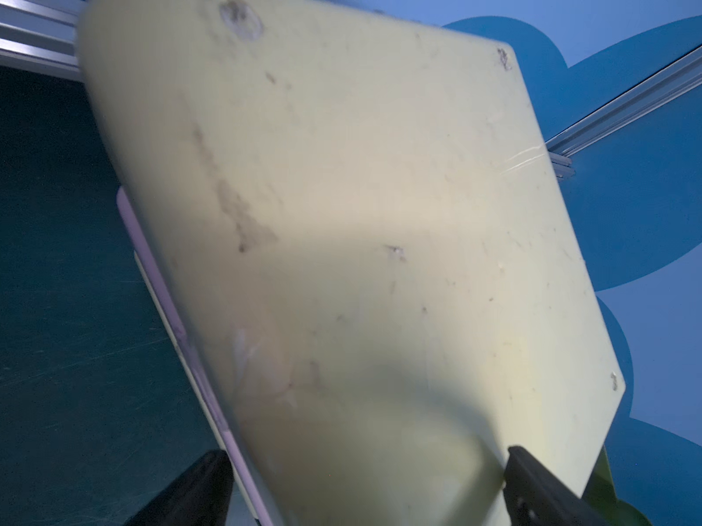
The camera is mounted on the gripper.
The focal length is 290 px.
Query: As seen in the photo, which lies farther from the camera: the surface at x=397, y=362 or the surface at x=639, y=320? Answer in a sentence.
Result: That would be the surface at x=639, y=320.
Query: What's the length of the vector from the surface at x=67, y=263 to the surface at x=334, y=277? Round it. Tell me briefly.
Result: Just about 27cm.
Query: Find the distance between the surface at x=67, y=263 and the camera. Round it. Tell me briefly.
Result: 24cm from the camera.
Query: Need depth of the surface at x=643, y=175 from the camera. Round it. Tell me briefly.
Result: Estimated at 47cm.
Query: Need depth of the surface at x=338, y=388 from the camera. Round it. Tell me briefly.
Result: Around 7cm.
Query: How far back from the lens is the surface at x=59, y=350? Round it. Tell me briefly.
Result: 23cm.
